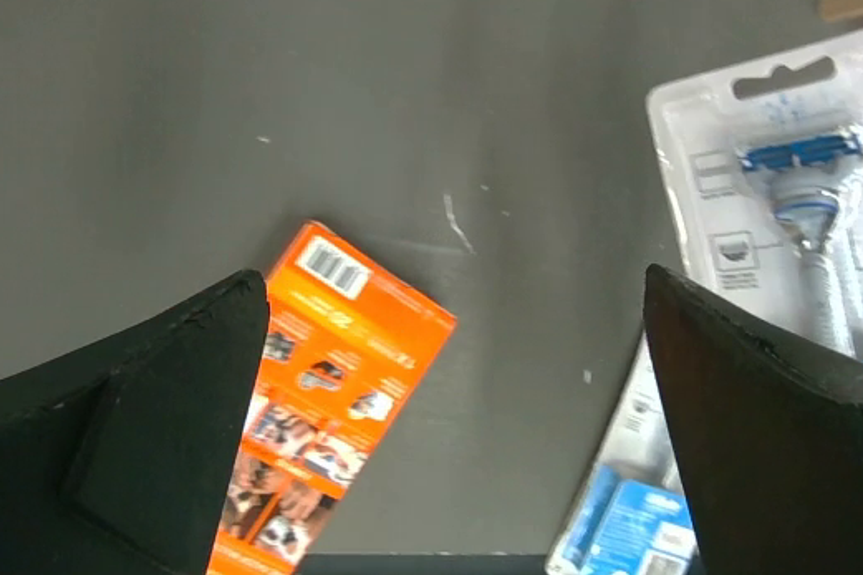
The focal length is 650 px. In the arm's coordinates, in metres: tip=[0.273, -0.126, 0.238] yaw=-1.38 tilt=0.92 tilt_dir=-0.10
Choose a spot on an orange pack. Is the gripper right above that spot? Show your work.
Orange pack: pixel (353, 337)
Going straight down, the gripper lands at: (322, 237)
Error right in the image ≈ 0.016 m
Error up in the image ≈ -0.053 m
Image right, in the arm's axes = (cos(yaw), sin(yaw)) = (cos(-1.38), sin(-1.38)) = (0.190, -0.982)
Image up, in the arm's axes = (-sin(yaw), cos(yaw)) = (0.982, 0.190)
Move = error right · image right + error up · image up = 0.016 · (0.190, -0.982) + (-0.053) · (0.982, 0.190) = (-0.049, -0.026) m
Goal = tip + move = (0.273, -0.126) + (-0.049, -0.026) = (0.224, -0.152) m
Distance to move = √((-0.049)² + (-0.026)²) = 0.055 m
Lined up (within 0.02 m)? 0.055 ≥ 0.02, so no
